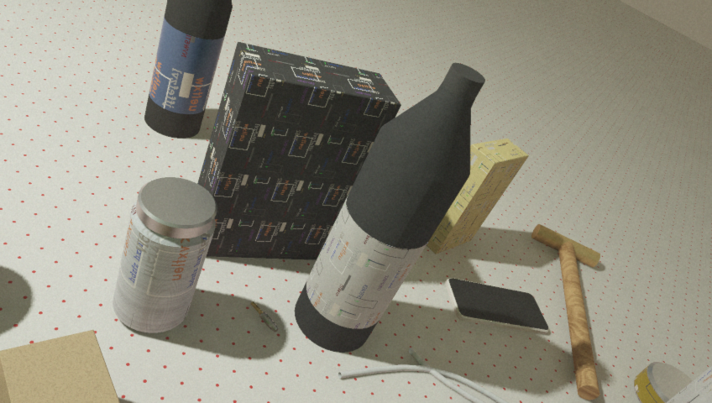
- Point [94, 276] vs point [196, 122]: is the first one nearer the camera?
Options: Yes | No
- Yes
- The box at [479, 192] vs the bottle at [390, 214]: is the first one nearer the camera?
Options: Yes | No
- No
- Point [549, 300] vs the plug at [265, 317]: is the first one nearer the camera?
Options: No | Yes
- No
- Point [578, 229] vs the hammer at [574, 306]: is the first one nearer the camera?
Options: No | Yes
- No
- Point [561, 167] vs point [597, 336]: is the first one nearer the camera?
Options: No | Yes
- No
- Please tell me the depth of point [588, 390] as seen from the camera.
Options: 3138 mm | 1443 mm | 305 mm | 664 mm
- 664 mm
